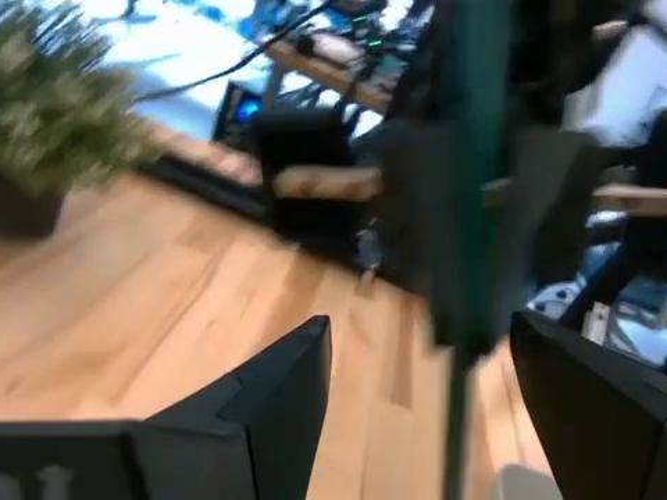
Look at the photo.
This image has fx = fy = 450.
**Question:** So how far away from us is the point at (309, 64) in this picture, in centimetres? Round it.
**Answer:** 171 cm

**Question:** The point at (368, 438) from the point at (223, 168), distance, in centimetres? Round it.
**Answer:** 45 cm

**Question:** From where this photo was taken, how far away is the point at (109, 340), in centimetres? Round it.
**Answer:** 39 cm

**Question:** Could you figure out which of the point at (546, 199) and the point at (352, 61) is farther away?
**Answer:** The point at (352, 61)

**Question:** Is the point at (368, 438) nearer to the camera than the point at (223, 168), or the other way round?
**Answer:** The point at (368, 438)

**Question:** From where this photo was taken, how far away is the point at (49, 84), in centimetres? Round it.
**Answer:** 35 cm

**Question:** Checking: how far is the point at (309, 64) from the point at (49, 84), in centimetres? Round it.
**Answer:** 148 cm

